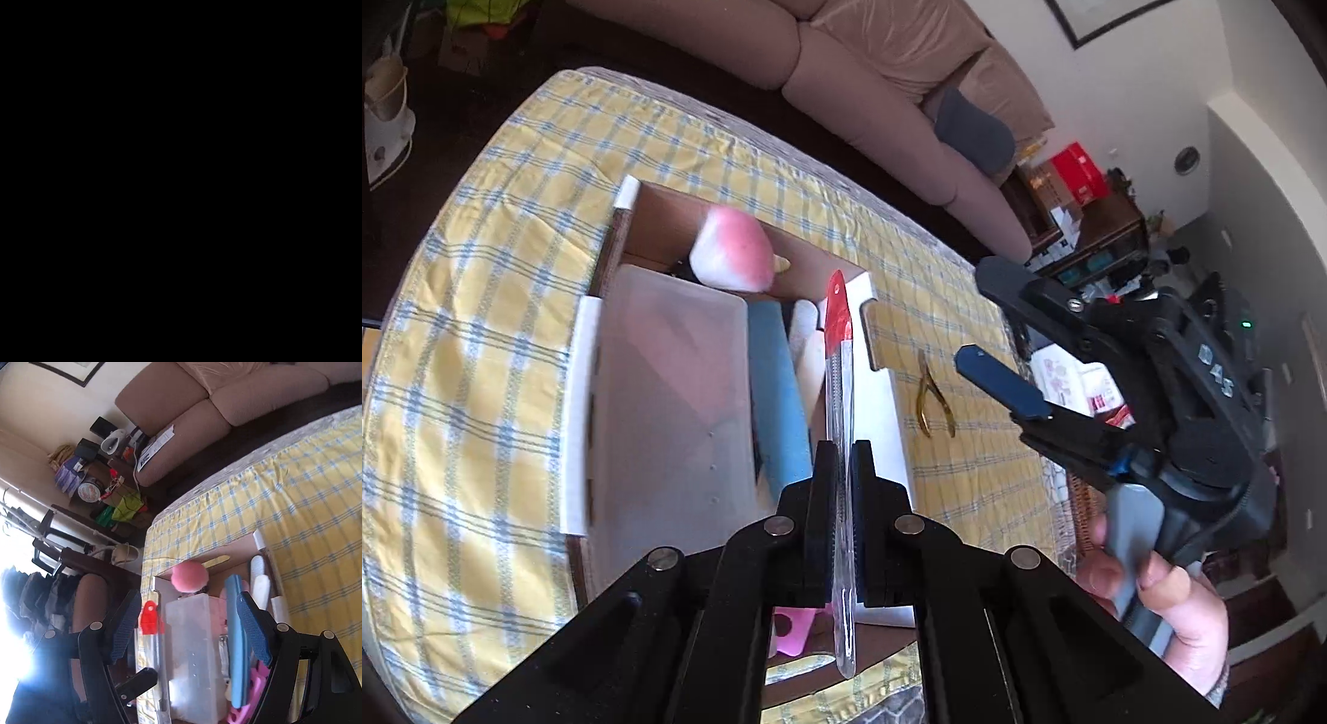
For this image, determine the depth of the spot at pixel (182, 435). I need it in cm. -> 72.9
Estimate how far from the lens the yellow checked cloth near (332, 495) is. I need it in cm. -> 17.0
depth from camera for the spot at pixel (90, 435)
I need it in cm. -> 127.5
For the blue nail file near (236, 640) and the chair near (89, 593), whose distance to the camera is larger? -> chair
